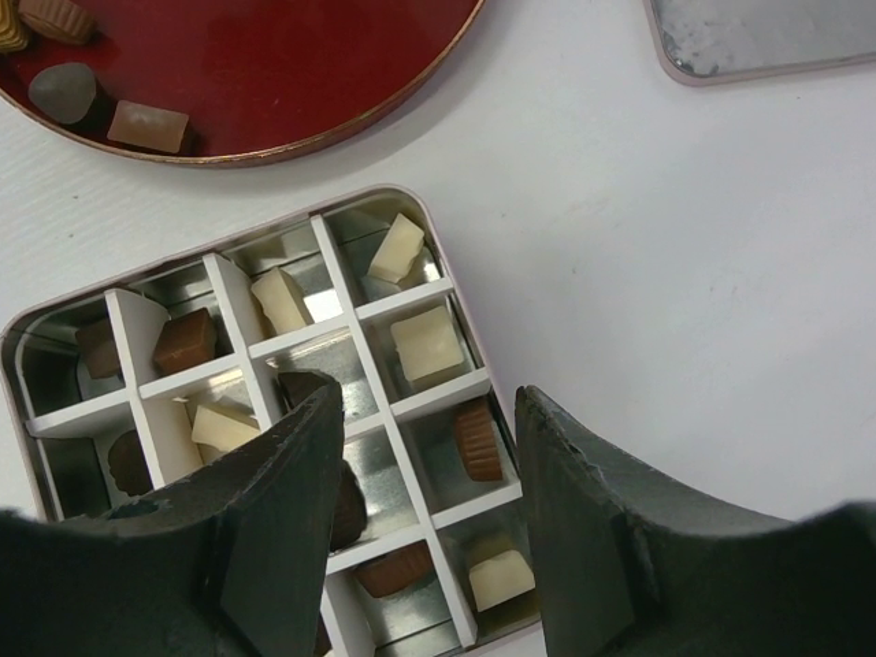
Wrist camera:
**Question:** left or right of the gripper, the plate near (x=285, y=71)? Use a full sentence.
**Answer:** Relative to my fingers, the plate near (x=285, y=71) is on my left.

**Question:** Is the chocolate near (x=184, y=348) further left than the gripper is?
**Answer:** yep

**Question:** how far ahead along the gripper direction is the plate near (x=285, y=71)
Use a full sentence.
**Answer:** In the gripper's forward direction, the gap from the tips to the plate near (x=285, y=71) measures 21.9 centimetres.

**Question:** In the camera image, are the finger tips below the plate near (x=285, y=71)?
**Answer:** Yep.

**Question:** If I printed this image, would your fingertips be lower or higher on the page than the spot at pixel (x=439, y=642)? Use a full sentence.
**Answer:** The fingertips are higher in the image.

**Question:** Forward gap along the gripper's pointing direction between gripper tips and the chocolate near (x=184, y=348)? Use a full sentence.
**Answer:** The remaining forward travel before the fingers are even with the chocolate near (x=184, y=348) is 6.8 centimetres.

